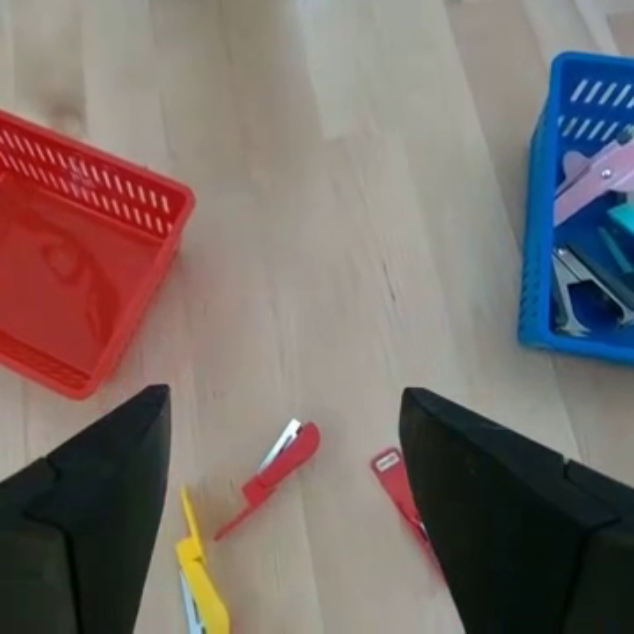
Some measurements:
Q: With x growing to the right, is centre_x minus the pink stapler remover's x greater than zero?
A: No
Q: As the camera sees it, are both 'the gripper isn't right of the pink stapler remover' and 'the pink stapler remover isn't left of the gripper' true?
A: Yes
